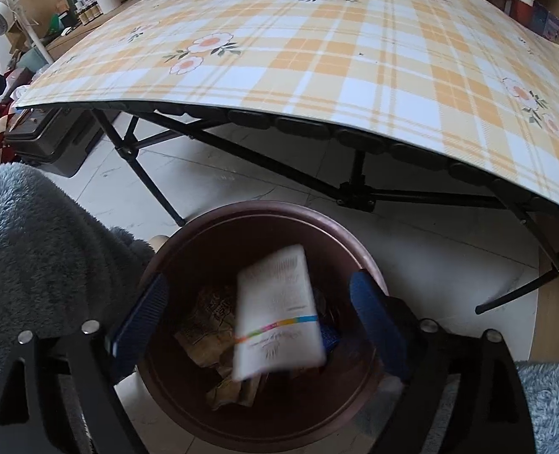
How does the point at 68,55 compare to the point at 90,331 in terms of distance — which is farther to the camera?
the point at 68,55

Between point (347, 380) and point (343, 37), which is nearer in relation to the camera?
point (343, 37)

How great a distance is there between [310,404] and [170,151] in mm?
840

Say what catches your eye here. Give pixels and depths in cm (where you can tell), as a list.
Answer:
- dark case [50,138]: 66.4 cm
- white paper packet [279,314]
- brown trash bin [193,411]: 20.5 cm

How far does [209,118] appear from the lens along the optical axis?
13.8cm

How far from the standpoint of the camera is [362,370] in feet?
0.697

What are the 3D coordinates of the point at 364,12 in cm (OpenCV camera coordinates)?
(8.9, -20.5, 17.8)

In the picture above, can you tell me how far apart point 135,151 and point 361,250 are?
408 millimetres

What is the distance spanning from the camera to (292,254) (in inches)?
12.26

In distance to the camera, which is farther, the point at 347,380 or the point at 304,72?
the point at 347,380

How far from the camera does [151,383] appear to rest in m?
0.202

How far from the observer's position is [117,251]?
29.3 centimetres

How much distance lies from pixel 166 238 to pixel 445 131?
618 millimetres

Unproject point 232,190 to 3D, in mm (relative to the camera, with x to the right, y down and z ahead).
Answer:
(-130, -100, 708)

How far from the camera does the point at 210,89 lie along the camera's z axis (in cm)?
13.5

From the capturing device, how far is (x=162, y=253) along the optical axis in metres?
0.263

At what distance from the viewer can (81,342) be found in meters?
0.053

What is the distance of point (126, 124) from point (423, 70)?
3.797 ft
